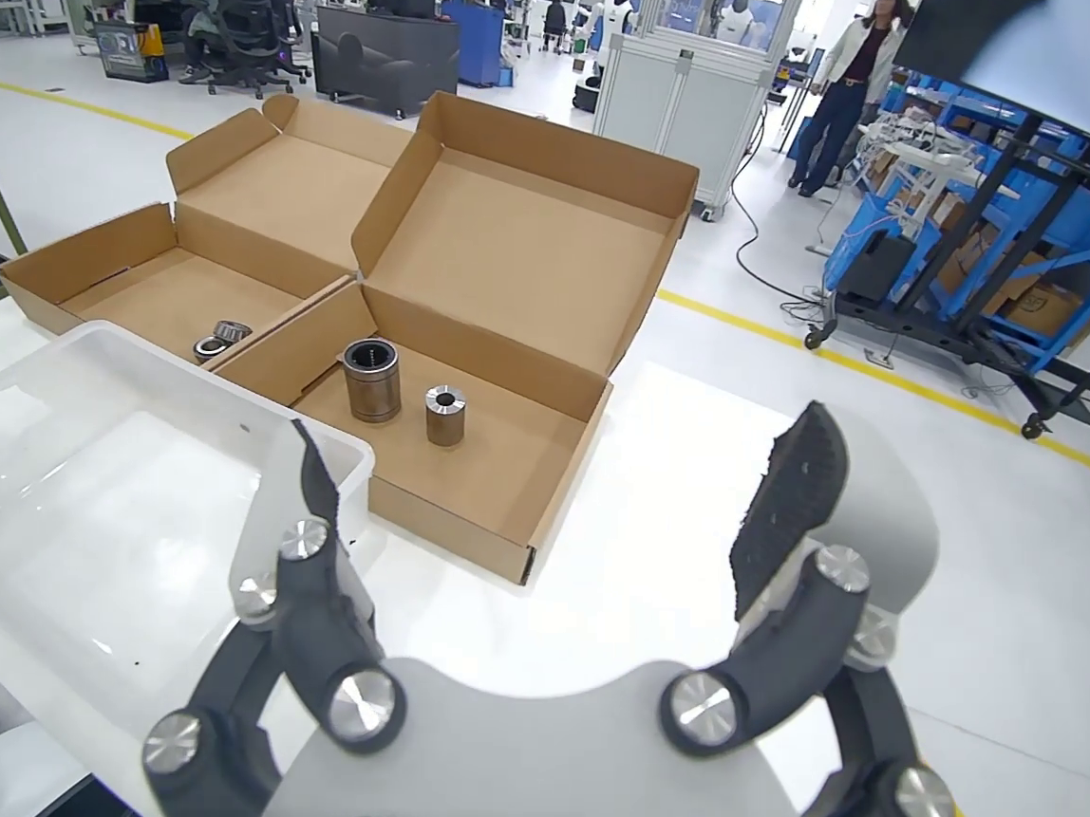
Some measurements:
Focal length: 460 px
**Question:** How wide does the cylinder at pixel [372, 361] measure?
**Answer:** Looks like 4.7 cm.

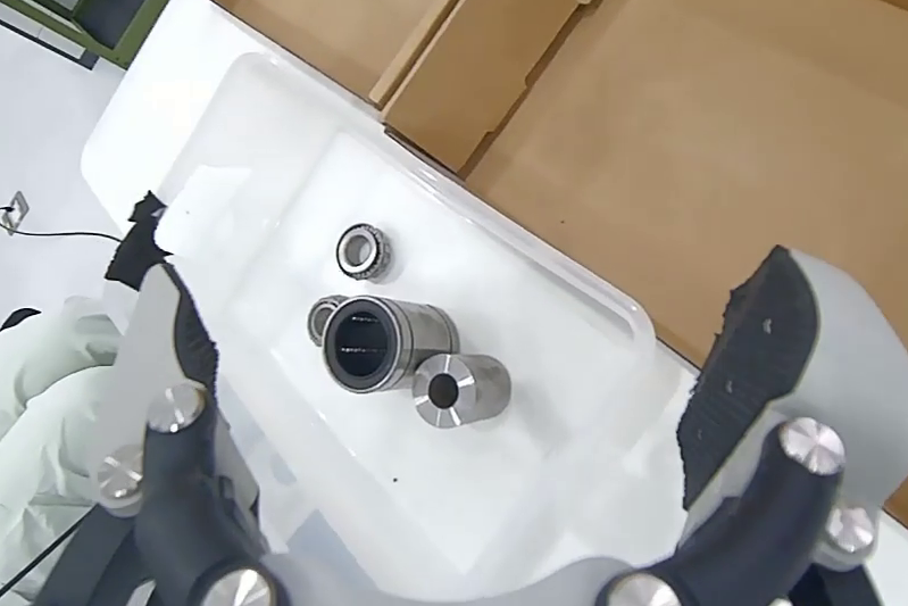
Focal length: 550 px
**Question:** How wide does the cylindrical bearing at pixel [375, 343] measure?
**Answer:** Looks like 4.4 cm.

